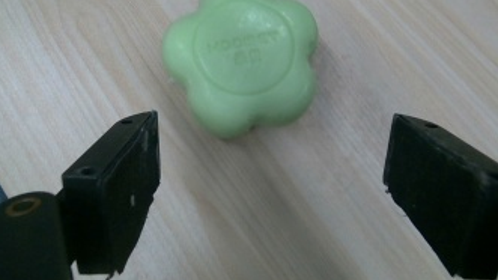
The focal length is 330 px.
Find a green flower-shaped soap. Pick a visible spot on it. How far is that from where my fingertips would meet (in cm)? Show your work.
Where the fingertips would meet: at (266, 125), depth ≈ 11.2 cm
Green flower-shaped soap: at (239, 45), depth ≈ 12.5 cm
Ahead = object depth - fingertip depth = 12.5 - 11.2 = 1.3 cm
Right of the fingertips ≈ -0.9 cm
Down from the fingertips ≈ -3.0 cm
Total distance = √(ahead² + right² + down²) = √(1.3² + (-0.9)² + (-3.0)²) = 3.4 cm
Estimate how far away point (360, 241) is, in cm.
14.8
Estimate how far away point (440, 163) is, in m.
0.075
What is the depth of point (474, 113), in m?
0.162
